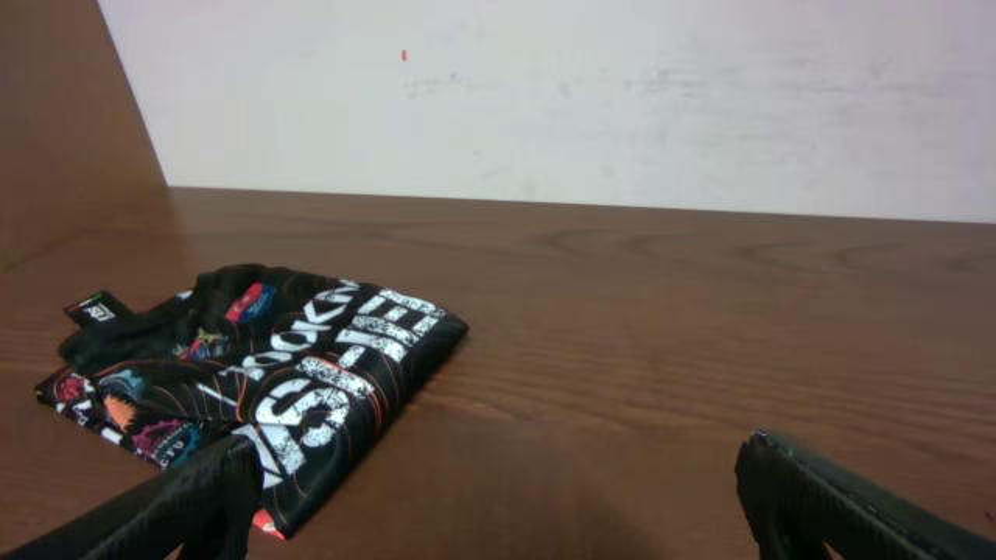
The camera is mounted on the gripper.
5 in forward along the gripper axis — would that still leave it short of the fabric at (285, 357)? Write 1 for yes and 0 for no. 1
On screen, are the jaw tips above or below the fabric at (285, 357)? Below
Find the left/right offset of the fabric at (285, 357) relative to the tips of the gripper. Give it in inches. Left 5.4 in
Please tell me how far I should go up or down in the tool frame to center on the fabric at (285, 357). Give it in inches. Down 4.4 in
